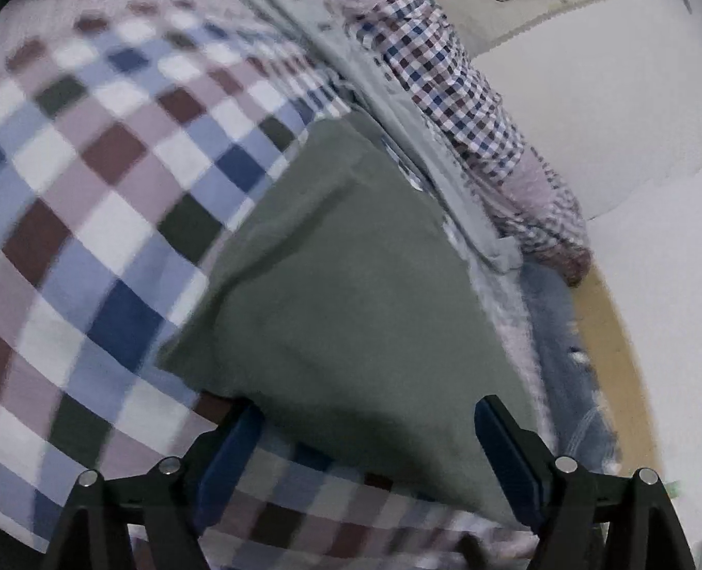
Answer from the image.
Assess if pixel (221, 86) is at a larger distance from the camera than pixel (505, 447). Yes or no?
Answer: Yes.
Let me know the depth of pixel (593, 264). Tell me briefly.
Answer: The estimated depth of pixel (593, 264) from the camera is 124.6 centimeters.
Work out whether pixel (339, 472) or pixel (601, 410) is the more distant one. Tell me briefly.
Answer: Seen from the camera, of pixel (339, 472) and pixel (601, 410) the further one is pixel (601, 410).
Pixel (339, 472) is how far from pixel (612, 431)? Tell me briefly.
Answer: Straight-line distance, pixel (612, 431) to pixel (339, 472): 95.9 centimeters.
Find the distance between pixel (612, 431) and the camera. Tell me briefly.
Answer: In camera coordinates, pixel (612, 431) has a depth of 62.0 centimeters.
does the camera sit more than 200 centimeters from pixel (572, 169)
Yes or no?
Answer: No.
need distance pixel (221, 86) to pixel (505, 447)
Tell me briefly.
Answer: A straight line from pixel (221, 86) to pixel (505, 447) would be 23.4 centimeters long.
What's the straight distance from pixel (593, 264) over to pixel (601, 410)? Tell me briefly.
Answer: In the real scene, pixel (593, 264) and pixel (601, 410) are separated by 88.1 centimeters, point to point.
